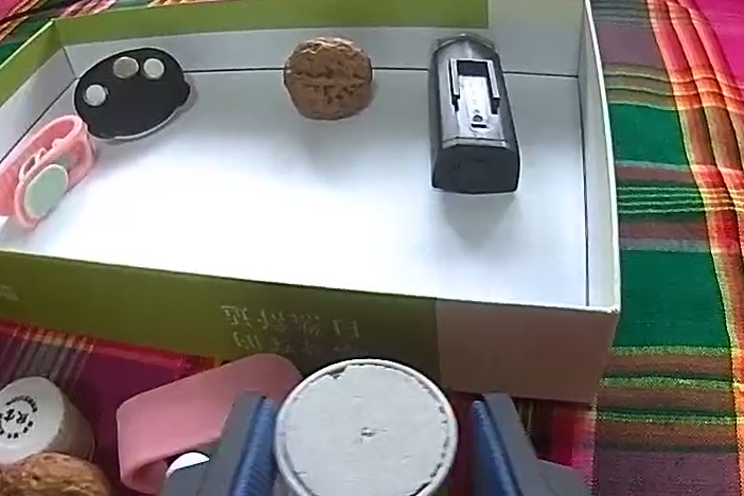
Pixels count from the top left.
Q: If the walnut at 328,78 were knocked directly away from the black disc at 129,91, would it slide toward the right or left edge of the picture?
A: Right
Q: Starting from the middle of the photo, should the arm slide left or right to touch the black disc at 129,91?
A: Left
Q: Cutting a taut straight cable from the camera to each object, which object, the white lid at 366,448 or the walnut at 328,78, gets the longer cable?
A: The walnut
